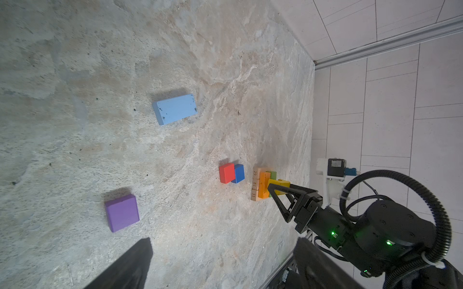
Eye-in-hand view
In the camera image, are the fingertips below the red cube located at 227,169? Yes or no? Yes.
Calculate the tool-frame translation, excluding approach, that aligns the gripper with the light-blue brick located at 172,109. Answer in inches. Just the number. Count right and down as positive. (-2.6, -1.5)
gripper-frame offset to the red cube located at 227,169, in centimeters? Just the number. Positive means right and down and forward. (+1.1, +7.6, +20.3)
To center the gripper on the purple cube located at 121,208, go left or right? left
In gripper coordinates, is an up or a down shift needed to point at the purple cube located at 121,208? down
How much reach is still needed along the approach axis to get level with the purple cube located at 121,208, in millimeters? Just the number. 78
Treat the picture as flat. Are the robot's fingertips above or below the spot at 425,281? Above.
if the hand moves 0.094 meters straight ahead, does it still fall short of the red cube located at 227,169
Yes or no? Yes.
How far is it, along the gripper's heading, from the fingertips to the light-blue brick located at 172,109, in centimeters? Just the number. 16.4
